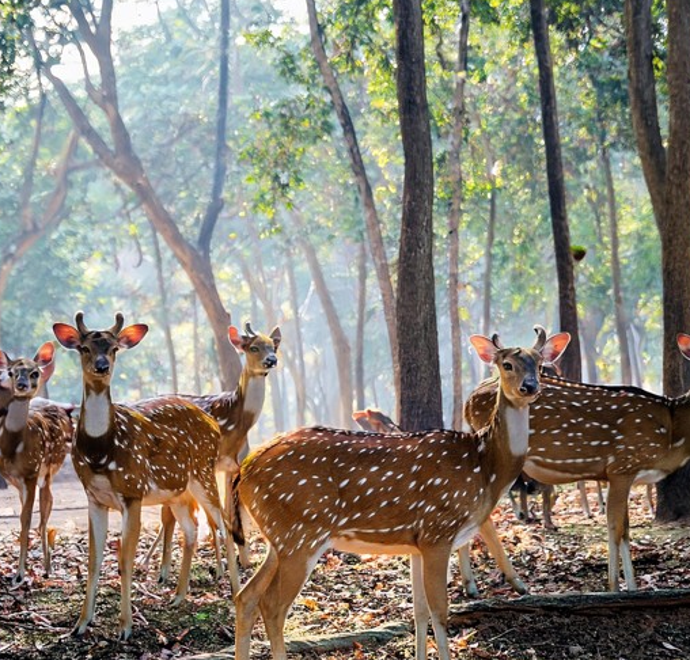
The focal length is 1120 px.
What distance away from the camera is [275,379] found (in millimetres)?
46476

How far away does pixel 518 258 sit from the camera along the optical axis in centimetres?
3363

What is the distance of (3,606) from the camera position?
837 centimetres

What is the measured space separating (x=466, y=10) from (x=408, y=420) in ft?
28.3

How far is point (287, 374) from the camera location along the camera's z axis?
259 ft

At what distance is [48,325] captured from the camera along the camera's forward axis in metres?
43.4

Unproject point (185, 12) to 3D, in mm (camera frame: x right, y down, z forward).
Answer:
(-5566, -11060, 38999)

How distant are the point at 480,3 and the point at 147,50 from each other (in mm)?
27089

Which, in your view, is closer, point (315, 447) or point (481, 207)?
point (315, 447)

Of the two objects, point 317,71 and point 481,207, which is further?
point 481,207

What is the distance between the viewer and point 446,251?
36626 mm

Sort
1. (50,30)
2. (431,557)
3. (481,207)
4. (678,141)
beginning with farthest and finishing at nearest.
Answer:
(481,207)
(50,30)
(678,141)
(431,557)

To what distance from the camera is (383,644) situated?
24.8 feet

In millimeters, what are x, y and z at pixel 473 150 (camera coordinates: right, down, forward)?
(2809, -3939, 24477)

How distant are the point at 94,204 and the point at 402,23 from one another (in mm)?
34643

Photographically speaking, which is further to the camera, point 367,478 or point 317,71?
point 317,71

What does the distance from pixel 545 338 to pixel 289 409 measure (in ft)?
236

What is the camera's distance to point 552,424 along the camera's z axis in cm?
941

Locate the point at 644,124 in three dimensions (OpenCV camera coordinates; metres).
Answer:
(3.40, -2.33, 12.69)

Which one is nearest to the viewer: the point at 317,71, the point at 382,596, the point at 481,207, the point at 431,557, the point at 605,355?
the point at 431,557

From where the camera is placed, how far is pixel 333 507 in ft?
21.6

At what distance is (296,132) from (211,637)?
631 inches

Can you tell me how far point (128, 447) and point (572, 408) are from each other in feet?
12.3
